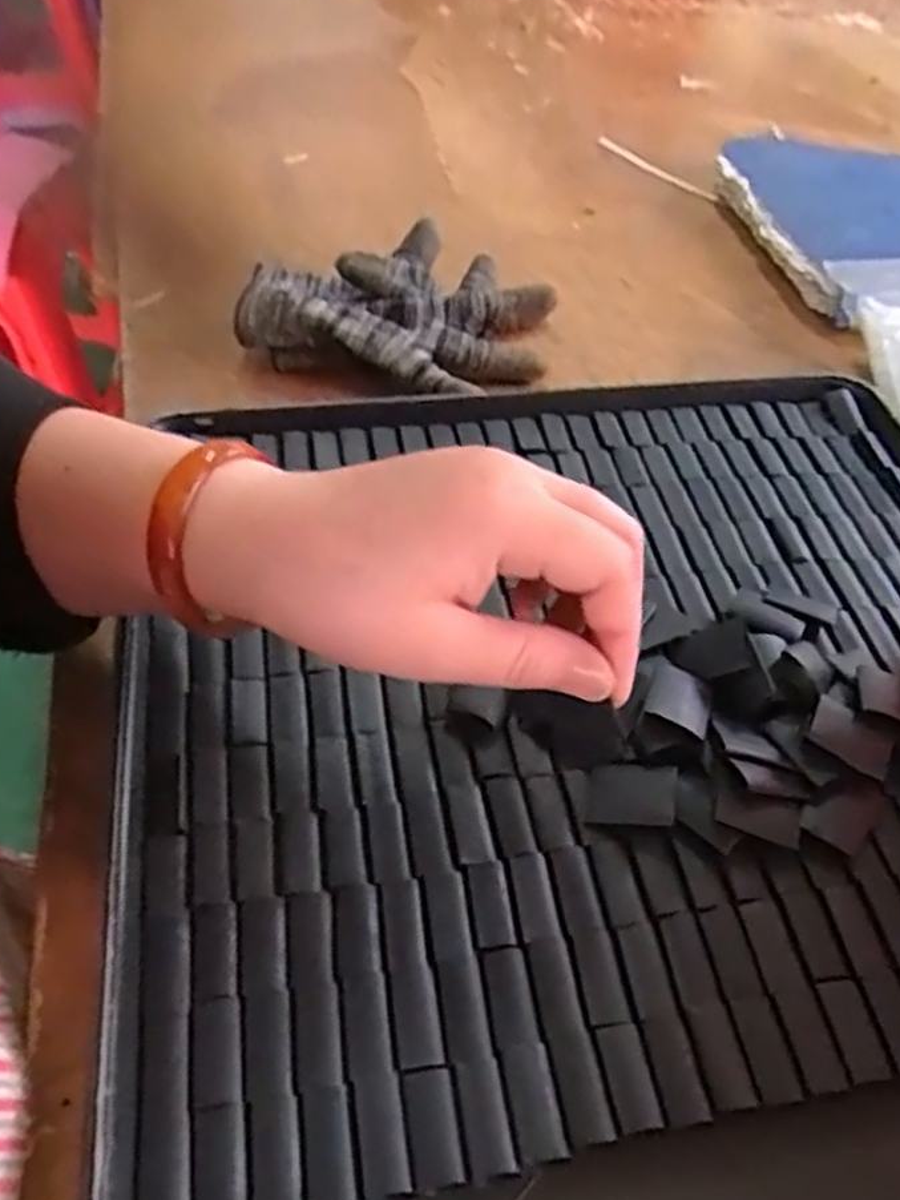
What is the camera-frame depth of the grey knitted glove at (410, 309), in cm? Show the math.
Edges: (232, 317), (544, 370)
Real span across the view ≈ 18.5 cm
Span in the image = sqrt((544 - 232)^2 + (370 - 317)^2) = 316 px
Focal length ≈ 880 px
Distance = focal length * real span / span in the image = 880 * 18.5 / 316 = 51.5 cm
